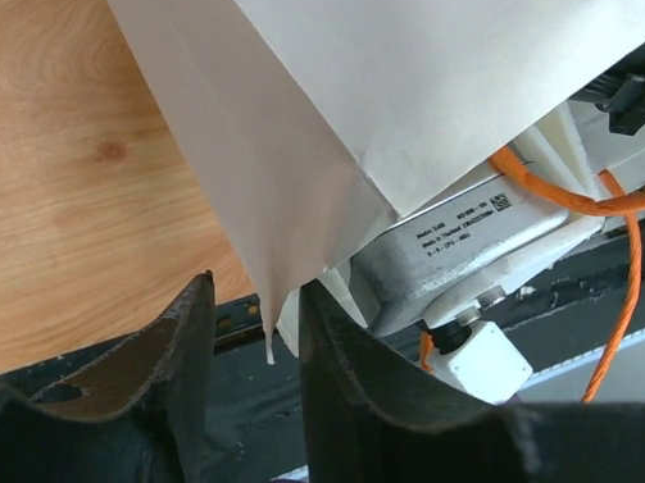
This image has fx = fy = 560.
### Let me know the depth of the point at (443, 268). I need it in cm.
11.7 cm

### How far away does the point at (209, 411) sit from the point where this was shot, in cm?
38.3 cm

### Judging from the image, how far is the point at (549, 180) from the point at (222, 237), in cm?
25.6 cm

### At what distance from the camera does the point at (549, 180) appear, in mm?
118 mm

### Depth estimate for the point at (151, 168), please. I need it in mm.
318 mm

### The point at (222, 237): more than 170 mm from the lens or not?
Yes

